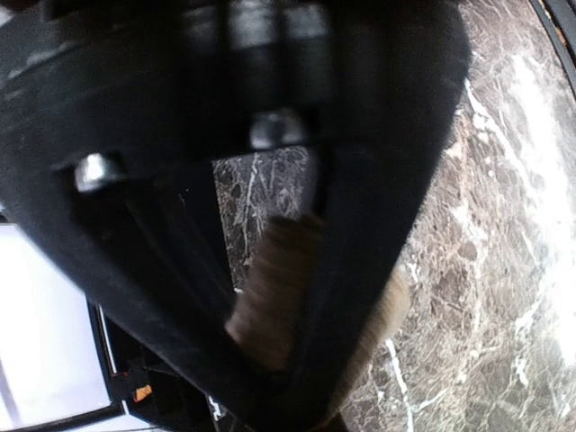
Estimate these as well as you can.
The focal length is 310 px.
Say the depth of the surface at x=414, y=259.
approximately 0.249 m
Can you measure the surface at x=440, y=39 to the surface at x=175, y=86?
approximately 0.030 m
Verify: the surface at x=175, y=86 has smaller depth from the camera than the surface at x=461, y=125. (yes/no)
yes
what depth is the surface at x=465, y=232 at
approximately 0.224 m
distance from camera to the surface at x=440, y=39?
approximately 0.028 m
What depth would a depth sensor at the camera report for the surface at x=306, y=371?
approximately 0.052 m
